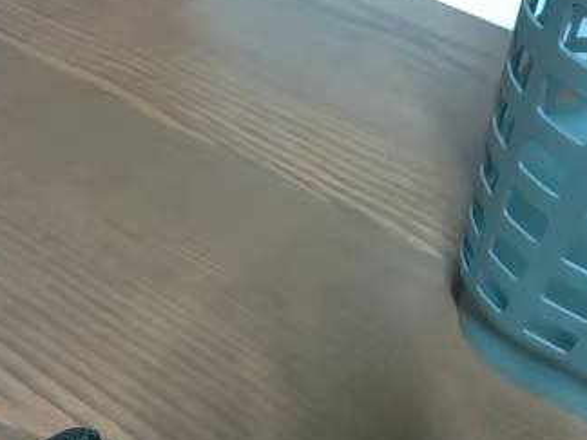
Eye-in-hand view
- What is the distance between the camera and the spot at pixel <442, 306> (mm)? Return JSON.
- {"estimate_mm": 298}
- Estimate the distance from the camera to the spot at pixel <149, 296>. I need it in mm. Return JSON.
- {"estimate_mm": 285}
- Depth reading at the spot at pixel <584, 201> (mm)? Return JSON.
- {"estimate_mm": 185}
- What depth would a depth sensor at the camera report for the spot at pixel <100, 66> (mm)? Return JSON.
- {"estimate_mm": 421}
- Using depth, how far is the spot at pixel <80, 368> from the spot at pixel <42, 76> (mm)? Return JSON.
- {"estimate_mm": 223}
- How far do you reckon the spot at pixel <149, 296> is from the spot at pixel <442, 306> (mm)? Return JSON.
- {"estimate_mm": 144}
